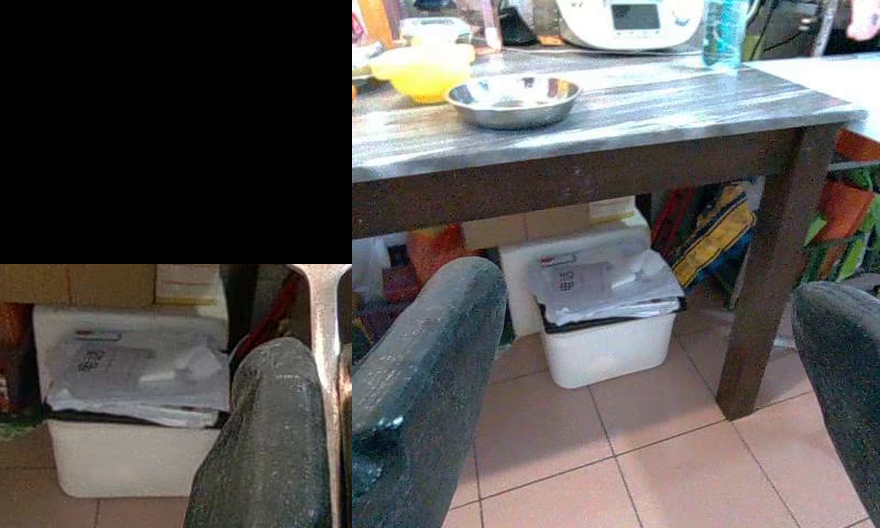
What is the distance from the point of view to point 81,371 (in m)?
1.028

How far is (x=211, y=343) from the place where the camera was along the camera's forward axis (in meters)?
1.111

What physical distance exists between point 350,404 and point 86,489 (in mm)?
1074

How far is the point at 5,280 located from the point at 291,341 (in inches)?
41.13

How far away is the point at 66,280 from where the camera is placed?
3.487 ft

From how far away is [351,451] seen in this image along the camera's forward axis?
7.2cm

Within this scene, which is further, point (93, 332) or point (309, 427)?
point (93, 332)

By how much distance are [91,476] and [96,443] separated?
0.304ft

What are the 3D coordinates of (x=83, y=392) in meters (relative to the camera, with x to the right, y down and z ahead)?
(-0.156, -0.009, 0.986)

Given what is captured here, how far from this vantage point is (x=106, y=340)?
110.4cm

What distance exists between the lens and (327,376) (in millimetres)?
99

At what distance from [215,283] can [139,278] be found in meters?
0.155

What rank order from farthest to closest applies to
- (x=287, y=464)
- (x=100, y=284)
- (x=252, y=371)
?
(x=100, y=284) → (x=252, y=371) → (x=287, y=464)

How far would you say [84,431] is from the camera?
100.7 cm

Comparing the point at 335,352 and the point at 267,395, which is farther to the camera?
the point at 335,352

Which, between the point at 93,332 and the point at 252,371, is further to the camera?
the point at 93,332

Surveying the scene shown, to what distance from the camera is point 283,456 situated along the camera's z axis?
6.4 centimetres

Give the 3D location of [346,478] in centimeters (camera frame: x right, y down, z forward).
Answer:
(2.3, 1.1, 7.3)

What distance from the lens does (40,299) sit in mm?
1089

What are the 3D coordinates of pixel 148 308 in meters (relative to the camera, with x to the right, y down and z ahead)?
(-0.054, -0.178, 1.114)

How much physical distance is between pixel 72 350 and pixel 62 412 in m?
0.152

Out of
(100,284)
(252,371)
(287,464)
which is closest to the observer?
(287,464)

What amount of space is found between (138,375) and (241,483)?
962 millimetres
